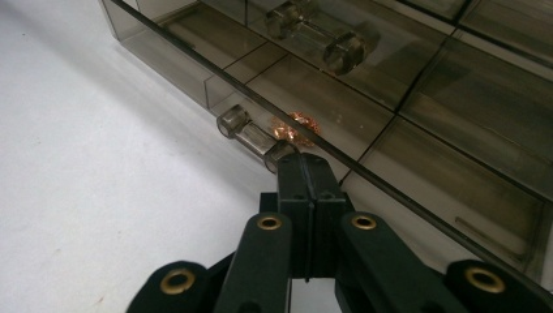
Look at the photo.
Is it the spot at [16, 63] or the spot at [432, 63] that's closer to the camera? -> The spot at [432, 63].
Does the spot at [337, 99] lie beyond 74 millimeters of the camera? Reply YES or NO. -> YES.
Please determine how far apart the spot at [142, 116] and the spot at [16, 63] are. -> 79 millimeters.
